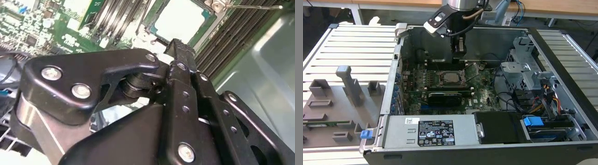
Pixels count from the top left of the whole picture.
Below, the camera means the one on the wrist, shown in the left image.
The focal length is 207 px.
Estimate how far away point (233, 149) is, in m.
0.07
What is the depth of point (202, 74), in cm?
13.4
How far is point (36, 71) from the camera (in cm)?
6.6
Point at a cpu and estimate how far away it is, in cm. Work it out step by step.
Position in the image: (179, 19)
Edges: (167, 39), (193, 2)
Size in pixels = sqrt((193 - 167)^2 + (39 - 2)^2) = 45 px
Physical size ≈ 4.8 cm
Depth = focal length * physical size / size in pixels = 207 * 4.8 / 45 = 22.1 cm
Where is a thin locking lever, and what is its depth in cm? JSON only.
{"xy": [254, 8], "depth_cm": 20.5}
